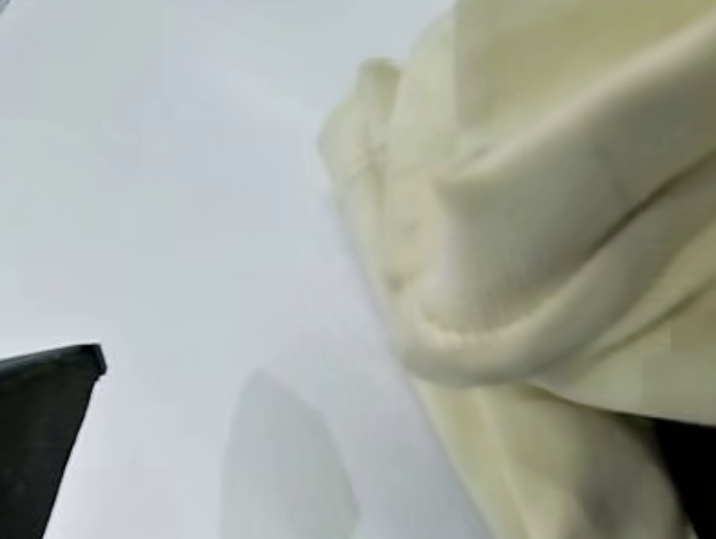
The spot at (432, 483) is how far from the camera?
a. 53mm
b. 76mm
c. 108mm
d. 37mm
c.
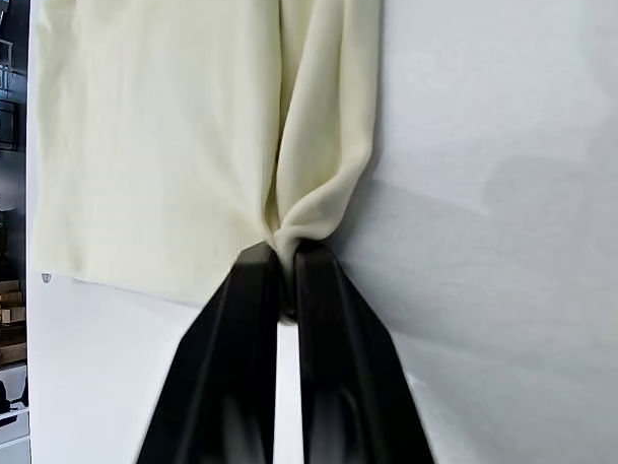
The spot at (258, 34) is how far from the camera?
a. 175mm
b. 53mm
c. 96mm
c.
